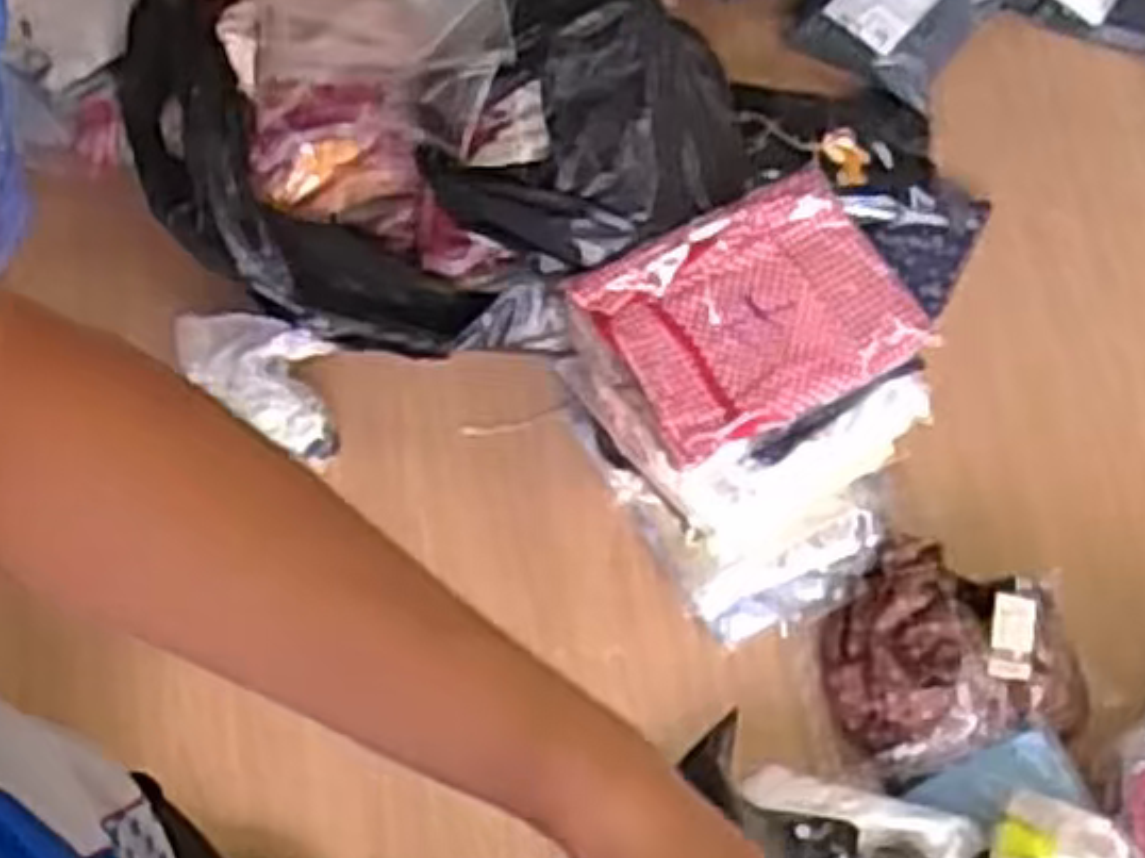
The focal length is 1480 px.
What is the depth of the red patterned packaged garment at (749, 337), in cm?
147.2
